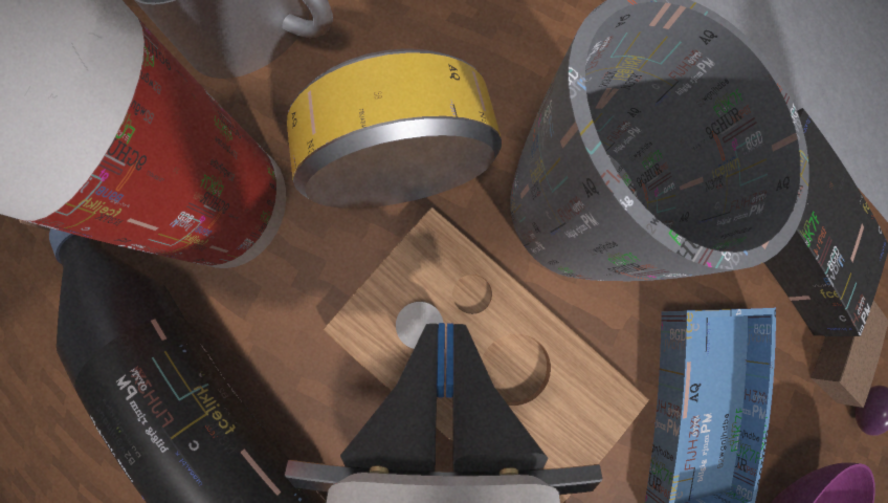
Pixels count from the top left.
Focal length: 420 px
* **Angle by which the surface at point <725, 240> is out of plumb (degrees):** 1
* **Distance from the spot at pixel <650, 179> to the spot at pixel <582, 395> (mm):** 113
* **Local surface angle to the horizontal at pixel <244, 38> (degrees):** 90
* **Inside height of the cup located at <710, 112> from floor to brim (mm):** 109
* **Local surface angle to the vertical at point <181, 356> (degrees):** 18
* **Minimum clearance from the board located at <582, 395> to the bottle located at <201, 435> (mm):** 53
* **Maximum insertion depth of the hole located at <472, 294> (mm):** 3
